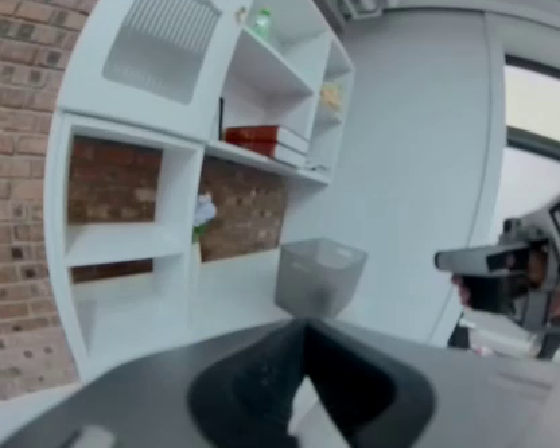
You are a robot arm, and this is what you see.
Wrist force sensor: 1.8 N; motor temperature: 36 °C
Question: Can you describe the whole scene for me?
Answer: A white shelving unit with open compartments stands against a brick wall, holding red books and a few small items. A grey bin sits near it, and a dark gripper reaches in from the bottom over a grey surface. On the right, part of another mechanical device is visible near a window or glass panel.

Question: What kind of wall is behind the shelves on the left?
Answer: A brick wall

Question: Would you say point (127, 194) or point (306, 184) is farther from the camera?
Answer: The farther one is point (306, 184).

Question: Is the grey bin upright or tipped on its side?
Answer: The grey bin is standing upright.

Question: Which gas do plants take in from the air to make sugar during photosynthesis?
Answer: Plants take in carbon dioxide during photosynthesis.

Question: how far away is point (248, 92) from the camera in this shot
A rough figure will do.
Answer: Roughly 73 cm.

Question: Estimate how far from the lens the box @ (319, 275) is. A rough figure will do.
Answer: The camera is 60 cm from the box @ (319, 275).

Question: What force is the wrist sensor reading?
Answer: The wrist force sensor reads 1.8 N.

